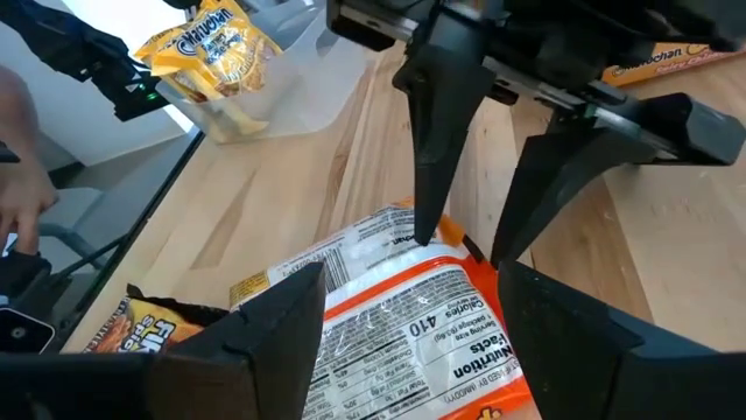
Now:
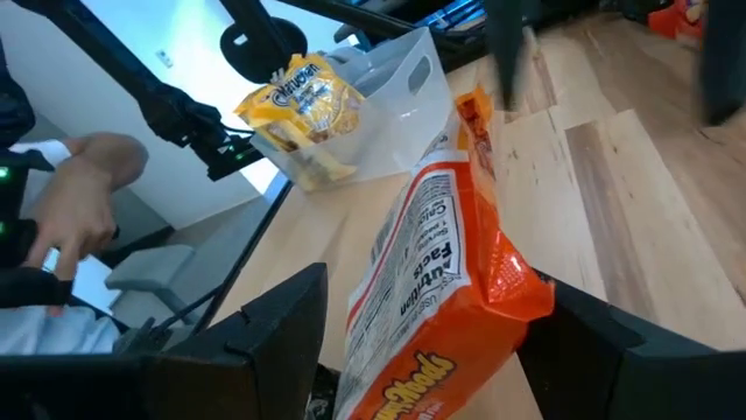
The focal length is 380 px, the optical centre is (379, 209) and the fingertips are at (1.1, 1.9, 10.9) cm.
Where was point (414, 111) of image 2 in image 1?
[324, 73]
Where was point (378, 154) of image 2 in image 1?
[289, 112]
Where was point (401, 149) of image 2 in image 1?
[310, 109]
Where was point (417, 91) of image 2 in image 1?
[326, 54]
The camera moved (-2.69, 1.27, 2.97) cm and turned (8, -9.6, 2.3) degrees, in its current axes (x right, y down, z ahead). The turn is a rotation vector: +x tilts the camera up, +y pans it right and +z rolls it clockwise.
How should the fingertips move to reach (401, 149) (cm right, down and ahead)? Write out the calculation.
Same point in image 1: (310, 109)
Lens distortion: small
Without the rotation = (310, 109) rotated by (-8, 9.6, -2.3) degrees = (373, 167)
Shift in x = 373 - 401 = -28 px
Pixels from centre = 373 - 379 = -6 px
Depth = (focal length * move right - pixels from centre * move ahead) / shift = (380 * (-2.69) - (-6) * 2.97) / (-28) = (-1022.2 - (-17.82)) / (-28) = -1004.38 / (-28) = 35.9 cm
Right of the camera = (x - centre x) * depth / focal length = (401 - 379) * 35.9 / 380 = 2.1 cm
Down from the camera = (y - centre y) * depth / focal length = (149 - 209) * 35.9 / 380 = -5.7 cm
Offset = (right, down, depth) - fingertips = (2.1, -5.7, 35.9) - (1.1, 1.9, 10.9) = (1.0, -7.6, 25.0) cm
Between the fingers? no
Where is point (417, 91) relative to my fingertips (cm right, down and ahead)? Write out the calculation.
Same point in image 1: (326, 54)
Lens distortion: small
Without the rotation = (326, 54) rotated by (-8, 9.6, -2.3) degrees = (386, 115)
Shift in x = 386 - 417 = -31 px
Pixels from centre = 386 - 379 = 7 px
Depth = (focal length * move right - pixels from centre * move ahead) / shift = (380 * (-2.69) - 7 * 2.97) / (-31) = (-1022.2 - 20.79) / (-31) = -1042.99 / (-31) = 33.6 cm
Right of the camera = (x - centre x) * depth / focal length = (417 - 379) * 33.6 / 380 = 3.4 cm
Down from the camera = (y - centre y) * depth / focal length = (91 - 209) * 33.6 / 380 = -10.4 cm
Offset = (right, down, depth) - fingertips = (3.4, -10.4, 33.6) - (1.1, 1.9, 10.9) = (2.3, -12.3, 22.7) cm
Between the fingers? no
